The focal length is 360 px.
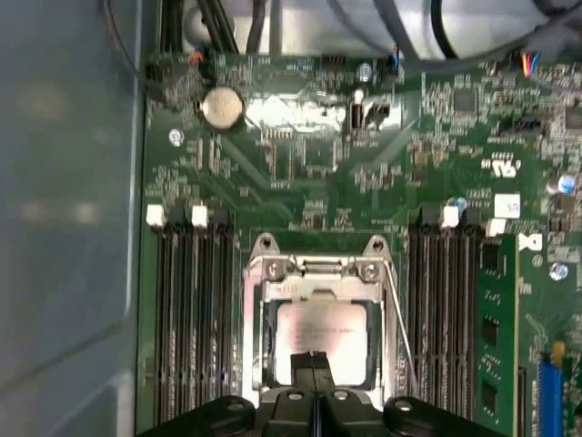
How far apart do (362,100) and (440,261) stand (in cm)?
8.7

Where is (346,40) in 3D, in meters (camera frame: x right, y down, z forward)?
(0.031, -0.100, 0.197)

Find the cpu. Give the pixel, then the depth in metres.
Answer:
(325,330), 0.172 metres

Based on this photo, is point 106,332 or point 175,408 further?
point 175,408

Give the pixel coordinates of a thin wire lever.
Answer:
(404,330)

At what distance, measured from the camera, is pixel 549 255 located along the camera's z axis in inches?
7.14

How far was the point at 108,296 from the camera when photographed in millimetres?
154

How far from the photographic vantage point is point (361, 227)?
0.18 metres

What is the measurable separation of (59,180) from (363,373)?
0.15 meters

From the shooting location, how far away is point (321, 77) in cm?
18.3

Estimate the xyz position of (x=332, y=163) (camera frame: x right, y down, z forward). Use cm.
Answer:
(2.2, -3.0, 18.2)

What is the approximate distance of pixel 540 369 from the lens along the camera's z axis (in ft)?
0.59

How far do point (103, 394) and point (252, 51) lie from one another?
0.18 meters

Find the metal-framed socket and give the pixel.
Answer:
[314, 268]

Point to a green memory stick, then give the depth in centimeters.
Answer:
(496, 340), 15.9 centimeters

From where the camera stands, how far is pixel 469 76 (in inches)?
7.23

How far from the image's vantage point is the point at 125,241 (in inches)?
6.64

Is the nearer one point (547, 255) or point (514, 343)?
point (514, 343)

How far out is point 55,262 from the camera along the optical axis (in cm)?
11.8

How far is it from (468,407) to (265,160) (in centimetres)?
15.7

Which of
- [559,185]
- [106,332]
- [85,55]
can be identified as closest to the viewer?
[85,55]
